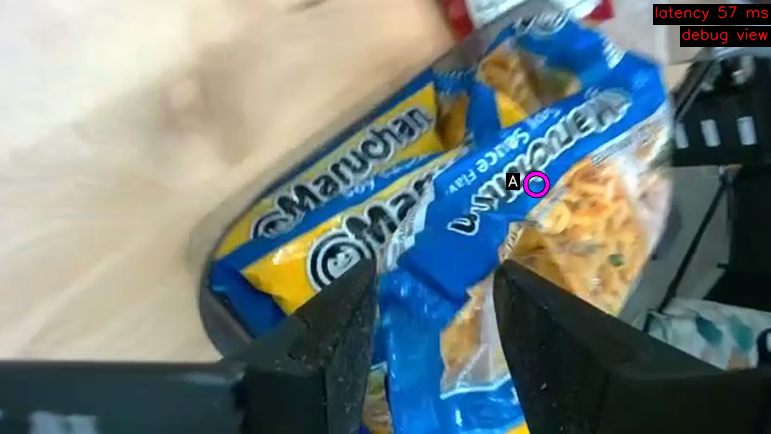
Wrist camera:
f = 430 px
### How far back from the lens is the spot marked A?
About 13.5 cm.

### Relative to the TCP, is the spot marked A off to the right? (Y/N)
Y.

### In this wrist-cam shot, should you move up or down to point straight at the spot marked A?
Up.

